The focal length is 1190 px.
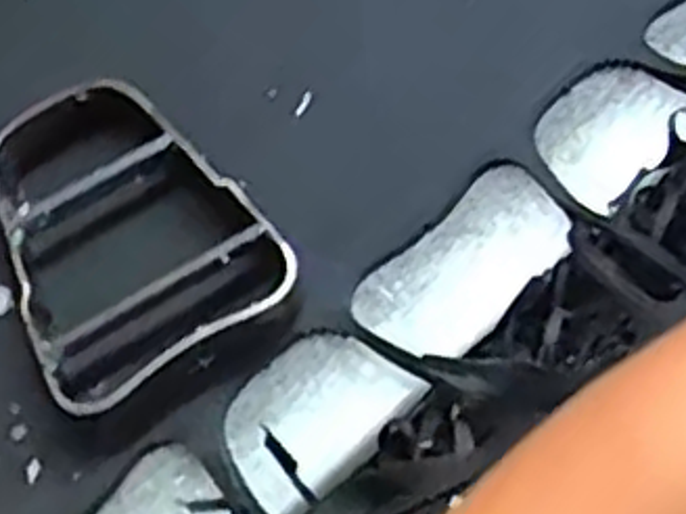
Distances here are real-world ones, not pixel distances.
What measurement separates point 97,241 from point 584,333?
0.212 metres

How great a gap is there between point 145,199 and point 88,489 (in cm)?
12.0

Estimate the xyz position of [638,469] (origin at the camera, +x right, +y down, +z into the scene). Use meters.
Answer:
(0.085, 0.061, 0.342)

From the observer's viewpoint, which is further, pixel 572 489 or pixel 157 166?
pixel 157 166

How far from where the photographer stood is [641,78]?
53.4 cm

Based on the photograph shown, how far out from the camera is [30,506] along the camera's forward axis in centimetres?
49.0

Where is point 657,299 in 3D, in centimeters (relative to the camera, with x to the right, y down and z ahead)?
(12.4, 1.7, 46.1)

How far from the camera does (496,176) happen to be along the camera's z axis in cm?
53.0

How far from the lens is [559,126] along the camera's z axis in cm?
53.2

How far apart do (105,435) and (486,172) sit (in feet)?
0.639

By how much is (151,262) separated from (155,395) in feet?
0.183

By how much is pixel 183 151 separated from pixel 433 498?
0.578 feet

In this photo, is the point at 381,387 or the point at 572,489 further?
the point at 381,387

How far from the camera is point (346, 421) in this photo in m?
0.502

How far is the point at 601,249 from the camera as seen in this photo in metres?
0.489

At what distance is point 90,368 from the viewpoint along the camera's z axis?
19.93 inches

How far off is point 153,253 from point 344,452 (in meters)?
0.115

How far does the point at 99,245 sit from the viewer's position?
524mm

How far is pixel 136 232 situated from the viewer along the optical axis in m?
0.519

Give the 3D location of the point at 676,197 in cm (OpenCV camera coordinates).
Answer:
(14.3, -2.5, 50.0)
